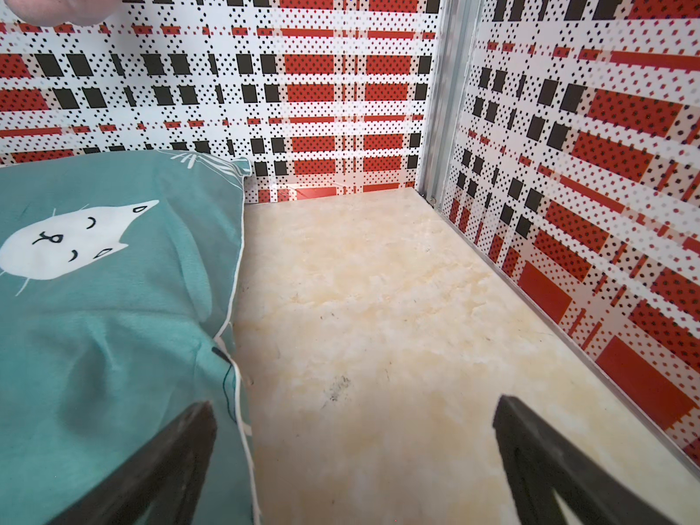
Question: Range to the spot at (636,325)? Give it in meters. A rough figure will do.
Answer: About 0.26 m.

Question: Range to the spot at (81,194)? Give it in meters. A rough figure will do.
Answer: About 0.28 m.

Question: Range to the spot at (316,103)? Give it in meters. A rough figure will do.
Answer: About 0.43 m.

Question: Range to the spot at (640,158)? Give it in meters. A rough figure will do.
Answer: About 0.24 m.

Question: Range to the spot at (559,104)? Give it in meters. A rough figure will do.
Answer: About 0.30 m.

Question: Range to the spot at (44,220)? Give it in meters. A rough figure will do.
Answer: About 0.24 m.

